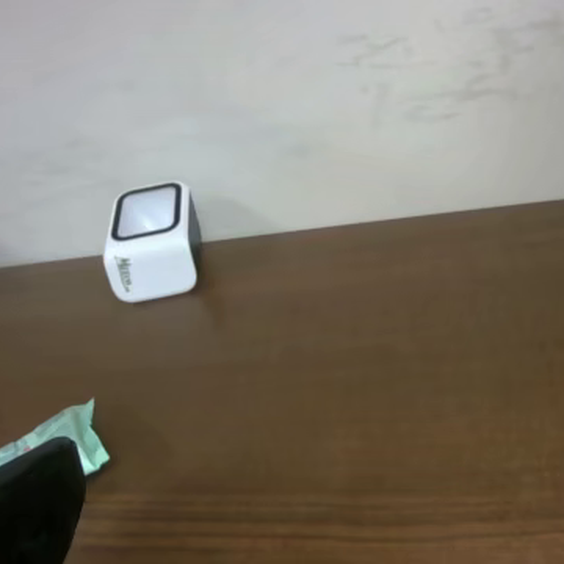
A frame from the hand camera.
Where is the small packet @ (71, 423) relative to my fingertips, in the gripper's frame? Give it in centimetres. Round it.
left by 17, down by 15 and forward by 19

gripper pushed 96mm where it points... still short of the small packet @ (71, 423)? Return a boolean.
True

